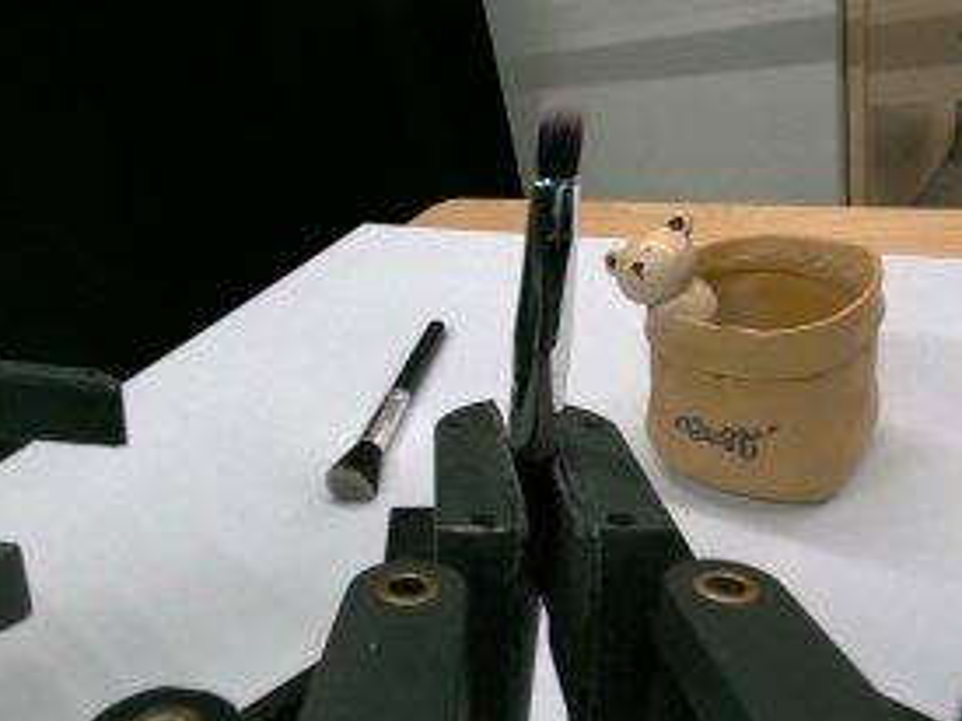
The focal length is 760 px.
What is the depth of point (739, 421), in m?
0.259
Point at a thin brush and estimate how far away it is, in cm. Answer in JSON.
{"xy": [543, 306], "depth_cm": 9.0}
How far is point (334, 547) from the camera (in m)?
0.335
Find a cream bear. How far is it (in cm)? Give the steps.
Pixel: (652, 264)
Edge pixels: (645, 236), (687, 312)
Size in pixels = √((687 - 645)² + (312 - 236)²) = 87 px
Physical size ≈ 2.9 cm
Distance from the camera = focal length × physical size / size in pixels = 760 × 2.9 / 87 = 25.3 cm
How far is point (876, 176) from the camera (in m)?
1.429
